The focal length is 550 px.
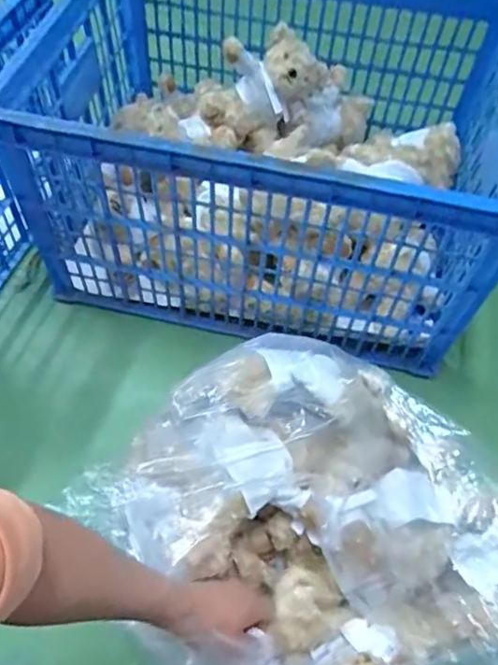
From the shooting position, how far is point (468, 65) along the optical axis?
119.9 cm

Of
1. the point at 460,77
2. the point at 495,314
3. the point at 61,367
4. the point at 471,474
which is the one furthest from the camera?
the point at 495,314

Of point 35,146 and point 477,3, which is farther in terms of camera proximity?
point 477,3

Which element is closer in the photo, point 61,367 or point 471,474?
point 471,474

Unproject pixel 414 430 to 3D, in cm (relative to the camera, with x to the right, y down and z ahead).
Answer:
(21.1, 12.6, 69.3)

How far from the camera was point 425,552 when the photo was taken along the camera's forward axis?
0.64m

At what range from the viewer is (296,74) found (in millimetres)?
1098

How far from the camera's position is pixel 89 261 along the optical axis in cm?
105.3

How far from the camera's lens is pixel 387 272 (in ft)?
3.02

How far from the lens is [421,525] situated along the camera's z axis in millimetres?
653

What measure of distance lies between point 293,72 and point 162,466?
0.83 meters

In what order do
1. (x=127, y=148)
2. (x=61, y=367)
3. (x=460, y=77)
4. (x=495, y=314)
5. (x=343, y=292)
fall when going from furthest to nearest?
(x=495, y=314)
(x=460, y=77)
(x=61, y=367)
(x=343, y=292)
(x=127, y=148)

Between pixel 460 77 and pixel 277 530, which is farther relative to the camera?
pixel 460 77

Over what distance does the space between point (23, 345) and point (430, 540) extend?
2.797ft

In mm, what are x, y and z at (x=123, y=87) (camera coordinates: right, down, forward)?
(-282, -545, 1275)

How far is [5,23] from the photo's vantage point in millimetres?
1006

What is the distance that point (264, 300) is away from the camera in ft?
3.45

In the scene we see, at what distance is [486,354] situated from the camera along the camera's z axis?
1.13m

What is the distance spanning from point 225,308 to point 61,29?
563mm

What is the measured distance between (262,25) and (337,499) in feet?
3.38

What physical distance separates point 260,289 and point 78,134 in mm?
399

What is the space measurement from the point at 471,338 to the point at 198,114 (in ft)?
2.42

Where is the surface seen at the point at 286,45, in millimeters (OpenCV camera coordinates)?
(72, -552, 1115)
